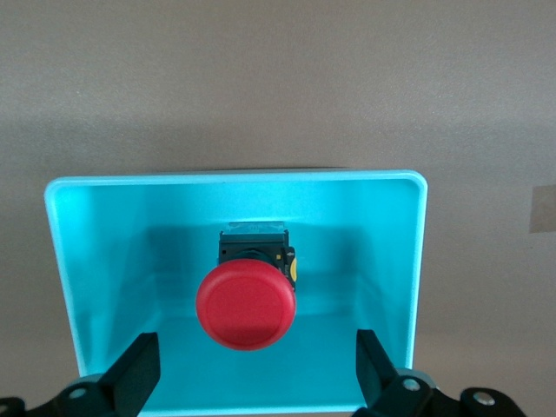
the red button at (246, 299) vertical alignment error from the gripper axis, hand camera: 1.3 inches up
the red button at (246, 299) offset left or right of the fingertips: 0.1 inches left
